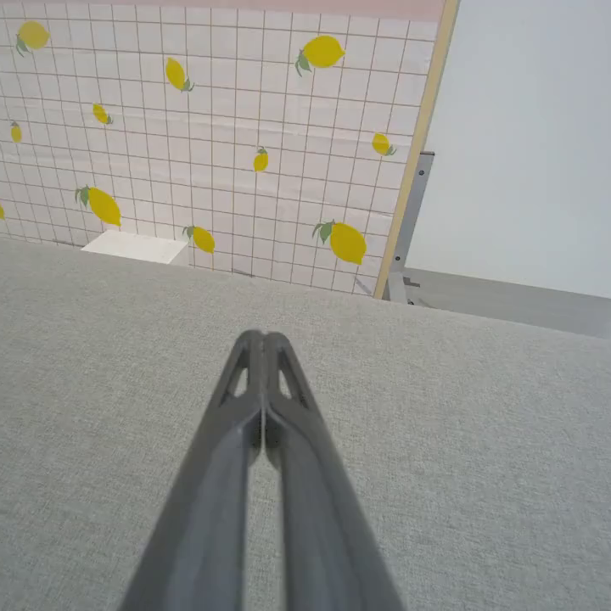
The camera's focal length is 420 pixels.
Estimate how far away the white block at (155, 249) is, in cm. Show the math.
Physical size ≈ 23.9 cm
Edges: (94, 240), (189, 254)
Size in pixels = √((189 - 94)² + (254 - 240)²) = 96 px
Distance from the camera = focal length × physical size / size in pixels = 420 × 23.9 / 96 = 104.6 cm
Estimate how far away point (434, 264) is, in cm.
109.1
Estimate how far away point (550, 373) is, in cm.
34.3
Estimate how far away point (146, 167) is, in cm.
95.0
